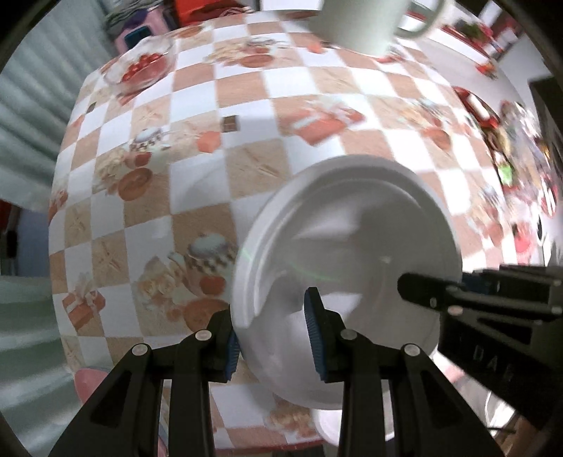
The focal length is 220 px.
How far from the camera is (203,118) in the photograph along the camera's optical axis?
0.767 ft

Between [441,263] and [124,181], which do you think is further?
[124,181]

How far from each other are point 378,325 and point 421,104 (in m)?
0.35

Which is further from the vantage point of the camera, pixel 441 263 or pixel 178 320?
pixel 178 320

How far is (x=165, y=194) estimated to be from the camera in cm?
22.0

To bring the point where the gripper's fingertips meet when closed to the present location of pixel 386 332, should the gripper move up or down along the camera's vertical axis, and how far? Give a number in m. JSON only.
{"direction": "down", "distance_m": 0.029}

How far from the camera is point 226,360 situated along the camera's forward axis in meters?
0.07

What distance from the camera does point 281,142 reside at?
0.751 ft

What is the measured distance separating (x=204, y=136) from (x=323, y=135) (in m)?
0.14

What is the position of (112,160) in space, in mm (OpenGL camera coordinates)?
(-230, 110, -227)

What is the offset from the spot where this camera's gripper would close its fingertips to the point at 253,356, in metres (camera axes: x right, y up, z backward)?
(-0.010, -0.020, 0.040)

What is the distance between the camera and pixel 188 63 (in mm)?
256

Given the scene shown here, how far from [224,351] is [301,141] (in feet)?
0.74

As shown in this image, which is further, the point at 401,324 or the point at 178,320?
the point at 178,320

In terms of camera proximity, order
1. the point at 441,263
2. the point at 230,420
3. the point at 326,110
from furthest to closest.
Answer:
1. the point at 326,110
2. the point at 230,420
3. the point at 441,263

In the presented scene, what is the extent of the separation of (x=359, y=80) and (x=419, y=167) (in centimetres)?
16.2

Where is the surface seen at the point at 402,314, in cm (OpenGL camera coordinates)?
(8.8, -5.3, -12.6)

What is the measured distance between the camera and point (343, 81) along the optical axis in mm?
247

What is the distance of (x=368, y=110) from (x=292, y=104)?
104mm

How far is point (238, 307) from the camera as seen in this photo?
0.09 meters

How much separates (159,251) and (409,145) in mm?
336

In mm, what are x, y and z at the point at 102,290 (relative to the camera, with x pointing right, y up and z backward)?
(-218, -65, -203)

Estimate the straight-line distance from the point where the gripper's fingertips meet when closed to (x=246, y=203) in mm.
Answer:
117

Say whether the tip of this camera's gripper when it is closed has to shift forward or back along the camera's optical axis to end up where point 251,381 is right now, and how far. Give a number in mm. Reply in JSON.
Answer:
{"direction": "forward", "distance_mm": 61}

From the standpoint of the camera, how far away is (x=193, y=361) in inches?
2.44

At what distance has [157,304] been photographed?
0.669ft

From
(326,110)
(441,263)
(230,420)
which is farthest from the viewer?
(326,110)
